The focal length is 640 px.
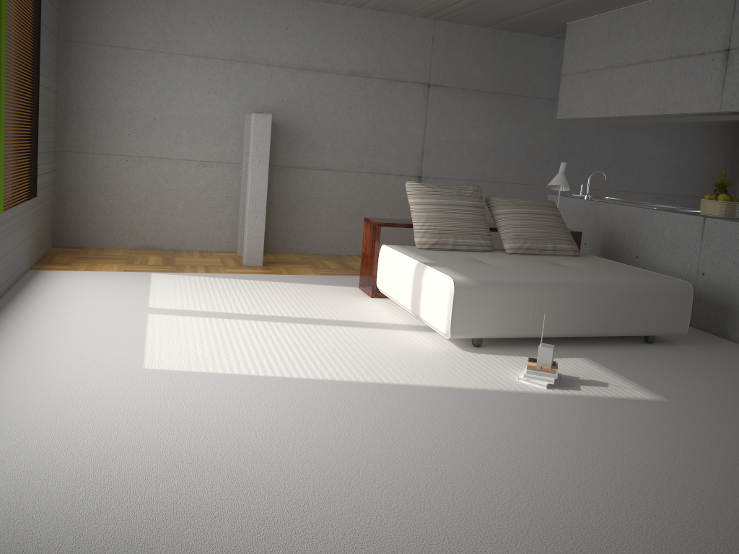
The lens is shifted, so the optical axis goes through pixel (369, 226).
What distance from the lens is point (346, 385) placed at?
3.68 meters

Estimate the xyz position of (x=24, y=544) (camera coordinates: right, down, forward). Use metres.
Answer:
(-1.11, 1.03, 2.06)

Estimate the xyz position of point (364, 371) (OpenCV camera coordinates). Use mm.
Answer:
(-34, 900, 3954)

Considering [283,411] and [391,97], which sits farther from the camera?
[391,97]

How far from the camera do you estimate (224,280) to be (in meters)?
6.20

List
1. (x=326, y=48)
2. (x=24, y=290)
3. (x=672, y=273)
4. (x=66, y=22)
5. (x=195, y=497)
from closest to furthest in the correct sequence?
(x=195, y=497) < (x=24, y=290) < (x=672, y=273) < (x=66, y=22) < (x=326, y=48)

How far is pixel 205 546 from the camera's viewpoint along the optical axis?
6.95 ft

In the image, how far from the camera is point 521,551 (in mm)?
2234

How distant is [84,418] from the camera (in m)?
2.99

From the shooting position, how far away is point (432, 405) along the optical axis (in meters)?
3.50

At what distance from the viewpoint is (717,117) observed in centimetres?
622

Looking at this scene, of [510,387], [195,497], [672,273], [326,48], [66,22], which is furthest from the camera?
[326,48]

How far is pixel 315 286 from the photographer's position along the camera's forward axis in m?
6.31

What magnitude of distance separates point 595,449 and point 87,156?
6.29m

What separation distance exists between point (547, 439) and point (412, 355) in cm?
133

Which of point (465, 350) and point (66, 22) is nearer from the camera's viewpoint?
point (465, 350)

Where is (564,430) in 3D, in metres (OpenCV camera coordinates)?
(1.01, 1.06, 3.30)

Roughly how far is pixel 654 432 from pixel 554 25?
19.8 feet

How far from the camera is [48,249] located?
6997mm

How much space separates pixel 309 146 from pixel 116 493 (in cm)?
600

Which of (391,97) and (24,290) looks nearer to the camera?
(24,290)

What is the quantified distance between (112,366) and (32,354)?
1.70ft

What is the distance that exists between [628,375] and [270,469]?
2708mm
